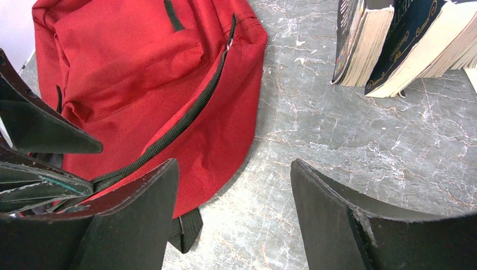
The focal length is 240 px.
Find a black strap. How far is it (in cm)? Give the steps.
Position in the image: (186, 226)
Endpoints: (173, 246), (198, 209)
Size in the image = sqrt((198 - 173)^2 + (246 - 209)^2) = 45 px
Real size: about 5.6 cm
Depth = focal length * real size / size in the image = 240 * 5.6 / 45 = 29.9 cm
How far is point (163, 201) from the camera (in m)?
0.116
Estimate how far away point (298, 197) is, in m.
0.129
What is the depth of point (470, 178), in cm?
22.4
